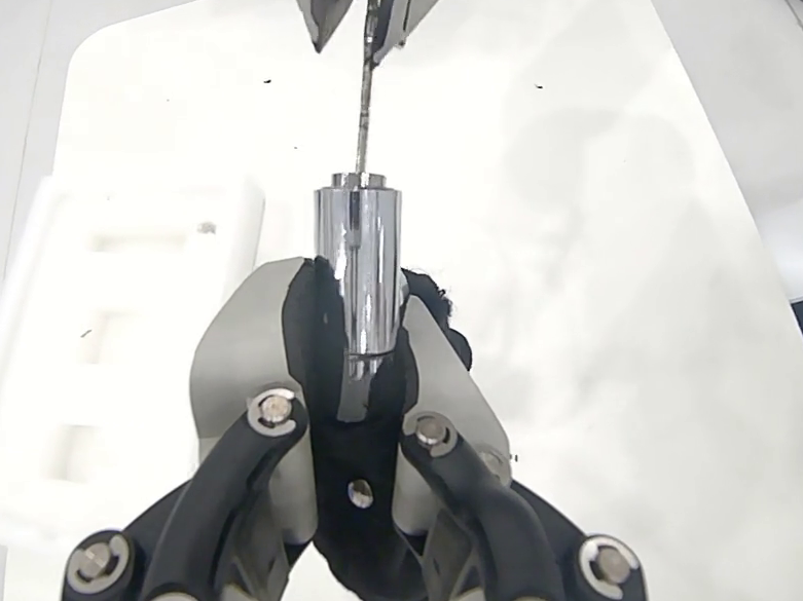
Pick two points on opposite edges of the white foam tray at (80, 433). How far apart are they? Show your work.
Real size: about 28.7 cm
Edges: (48, 551), (153, 188)
Size in the image = sqrt((153 - 48)^2 + (551 - 188)^2) = 378 px
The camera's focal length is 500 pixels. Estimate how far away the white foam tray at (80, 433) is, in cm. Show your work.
Depth = focal length * real size / size in the image = 500 * 28.7 / 378 = 38.0 cm
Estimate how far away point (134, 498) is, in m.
0.33
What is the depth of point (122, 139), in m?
0.50
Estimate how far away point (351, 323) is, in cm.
10.6
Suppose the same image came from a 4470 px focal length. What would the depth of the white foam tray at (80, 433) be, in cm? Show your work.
Depth = focal length * real size / size in the image = 4470 * 28.7 / 378 = 339.4 cm
